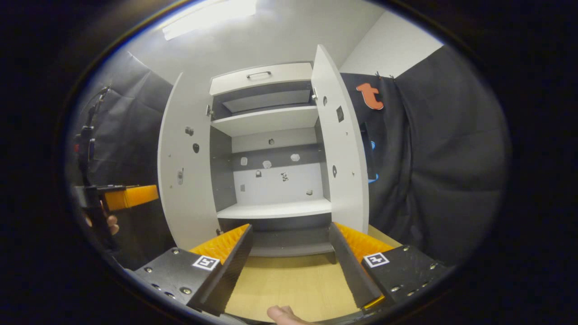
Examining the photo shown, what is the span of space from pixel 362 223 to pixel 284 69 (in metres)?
0.703

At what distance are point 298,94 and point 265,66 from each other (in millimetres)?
239

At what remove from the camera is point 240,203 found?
76.4 centimetres

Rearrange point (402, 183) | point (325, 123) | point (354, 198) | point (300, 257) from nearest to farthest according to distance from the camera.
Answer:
point (354, 198), point (325, 123), point (300, 257), point (402, 183)

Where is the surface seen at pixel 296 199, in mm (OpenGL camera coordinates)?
(35, -208, -776)

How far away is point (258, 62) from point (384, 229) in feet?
7.830

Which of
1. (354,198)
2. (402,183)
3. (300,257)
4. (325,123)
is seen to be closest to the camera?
(354,198)

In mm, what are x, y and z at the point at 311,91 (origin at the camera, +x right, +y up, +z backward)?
(105, 417, -618)

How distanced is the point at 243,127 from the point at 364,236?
0.676 metres

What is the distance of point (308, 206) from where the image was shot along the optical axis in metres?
0.599

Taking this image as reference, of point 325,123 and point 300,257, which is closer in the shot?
point 325,123

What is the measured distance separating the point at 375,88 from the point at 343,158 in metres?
0.909

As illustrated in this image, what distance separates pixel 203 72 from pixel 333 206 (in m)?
0.809

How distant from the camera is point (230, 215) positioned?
0.509 meters

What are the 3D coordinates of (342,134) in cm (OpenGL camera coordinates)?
(12.4, 8.8, -32.4)

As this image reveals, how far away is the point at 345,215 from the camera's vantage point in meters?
0.350

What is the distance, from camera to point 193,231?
0.335 m

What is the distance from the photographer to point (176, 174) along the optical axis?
316mm

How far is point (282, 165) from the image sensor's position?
2.571 ft

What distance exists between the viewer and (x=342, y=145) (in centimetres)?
33.6

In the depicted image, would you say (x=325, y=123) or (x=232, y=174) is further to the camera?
(x=232, y=174)

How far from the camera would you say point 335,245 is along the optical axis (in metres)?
0.117

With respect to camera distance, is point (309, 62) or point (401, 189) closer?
point (309, 62)
